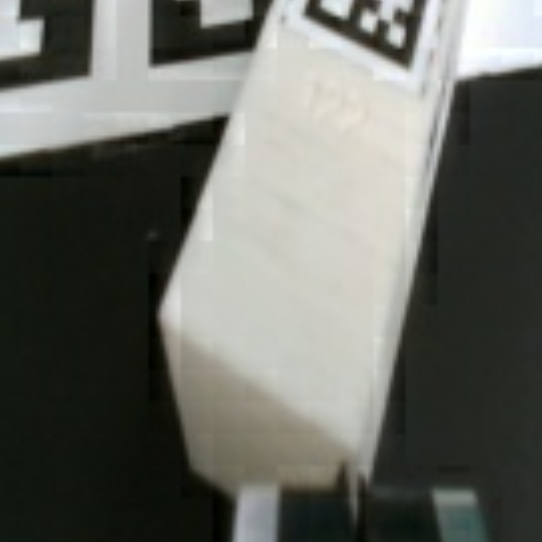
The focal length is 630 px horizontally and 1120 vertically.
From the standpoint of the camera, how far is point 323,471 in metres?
0.084

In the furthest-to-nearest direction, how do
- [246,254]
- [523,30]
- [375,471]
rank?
[523,30]
[375,471]
[246,254]

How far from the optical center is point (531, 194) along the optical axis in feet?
0.428

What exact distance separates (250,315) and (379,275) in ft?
0.062

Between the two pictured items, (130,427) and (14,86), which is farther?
(14,86)

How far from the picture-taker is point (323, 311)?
0.090 m

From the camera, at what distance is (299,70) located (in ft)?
0.345

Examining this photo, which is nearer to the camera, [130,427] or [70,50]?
[130,427]

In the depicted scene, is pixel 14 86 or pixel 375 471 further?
pixel 14 86

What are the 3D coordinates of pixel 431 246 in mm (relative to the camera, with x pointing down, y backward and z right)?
(-3, -128, 33)

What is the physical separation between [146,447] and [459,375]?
0.058m

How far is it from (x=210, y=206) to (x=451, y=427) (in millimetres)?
51

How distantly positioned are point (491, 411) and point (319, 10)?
0.172ft

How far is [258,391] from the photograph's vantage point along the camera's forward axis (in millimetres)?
89

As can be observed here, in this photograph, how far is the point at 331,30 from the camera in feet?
0.354

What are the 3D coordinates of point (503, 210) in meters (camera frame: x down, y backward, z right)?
(-0.007, -0.129, 0.049)

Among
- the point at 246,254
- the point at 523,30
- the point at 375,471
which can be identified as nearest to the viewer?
the point at 246,254

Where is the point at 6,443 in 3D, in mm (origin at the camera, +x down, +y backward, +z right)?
(17, -120, -48)

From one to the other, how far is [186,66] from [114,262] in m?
0.032

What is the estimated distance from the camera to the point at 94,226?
134 millimetres

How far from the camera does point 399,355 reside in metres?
0.121

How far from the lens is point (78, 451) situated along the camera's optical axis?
11.9cm

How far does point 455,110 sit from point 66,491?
91 millimetres
